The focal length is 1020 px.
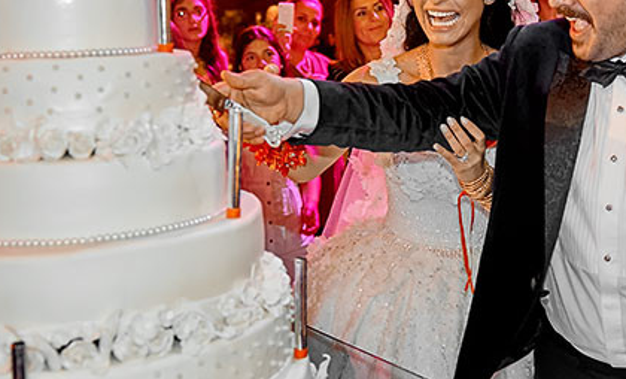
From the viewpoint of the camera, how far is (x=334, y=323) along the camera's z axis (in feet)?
10.7

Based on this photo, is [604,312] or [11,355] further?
[604,312]

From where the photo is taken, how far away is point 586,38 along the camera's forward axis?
243 centimetres

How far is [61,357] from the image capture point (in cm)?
170

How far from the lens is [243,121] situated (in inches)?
97.1

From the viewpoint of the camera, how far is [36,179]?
175cm

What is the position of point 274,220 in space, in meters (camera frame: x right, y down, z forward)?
(-0.15, 0.12, 4.27)

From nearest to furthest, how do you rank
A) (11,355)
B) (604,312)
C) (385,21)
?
(11,355), (604,312), (385,21)

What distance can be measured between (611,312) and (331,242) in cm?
133

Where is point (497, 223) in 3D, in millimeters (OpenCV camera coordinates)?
(452, 82, 2486)

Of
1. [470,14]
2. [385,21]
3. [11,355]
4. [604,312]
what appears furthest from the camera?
[385,21]

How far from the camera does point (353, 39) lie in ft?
16.9

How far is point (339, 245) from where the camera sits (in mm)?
3522

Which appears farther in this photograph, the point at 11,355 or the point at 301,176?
the point at 301,176

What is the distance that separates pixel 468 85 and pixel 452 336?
80 centimetres

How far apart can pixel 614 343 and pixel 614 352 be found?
2cm

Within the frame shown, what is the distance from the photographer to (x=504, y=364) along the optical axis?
8.34ft

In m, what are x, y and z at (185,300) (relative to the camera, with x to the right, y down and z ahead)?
(-0.22, 0.19, 1.80)

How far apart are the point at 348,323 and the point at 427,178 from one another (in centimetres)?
52

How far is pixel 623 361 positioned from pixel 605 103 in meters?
0.63

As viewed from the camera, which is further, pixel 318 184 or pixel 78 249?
pixel 318 184

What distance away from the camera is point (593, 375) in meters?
2.47

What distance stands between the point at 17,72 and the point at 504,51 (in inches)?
52.7
